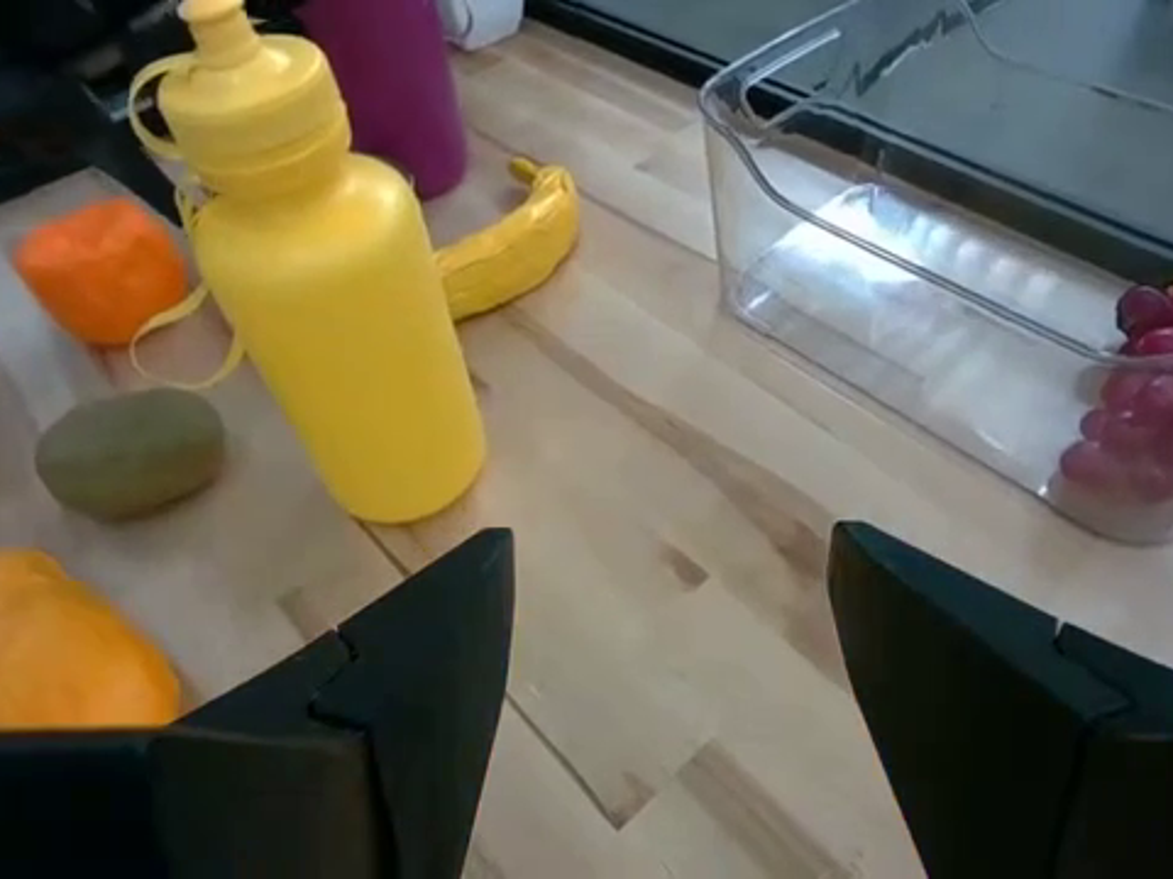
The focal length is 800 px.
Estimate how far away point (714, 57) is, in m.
0.547
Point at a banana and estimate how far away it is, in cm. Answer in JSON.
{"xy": [502, 260], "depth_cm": 40.1}
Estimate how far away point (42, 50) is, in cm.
26.4
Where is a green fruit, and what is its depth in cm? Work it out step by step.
Location: (133, 452)
Edges: (118, 396), (144, 513)
Size in the image = sqrt((144 - 118)**2 + (513 - 396)**2) = 120 px
Actual size ~ 5.0 cm
Depth = focal length * actual size / size in the image = 800 * 5.0 / 120 = 33.3 cm
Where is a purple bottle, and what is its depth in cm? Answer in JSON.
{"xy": [377, 35], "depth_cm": 41.5}
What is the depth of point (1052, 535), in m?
0.307
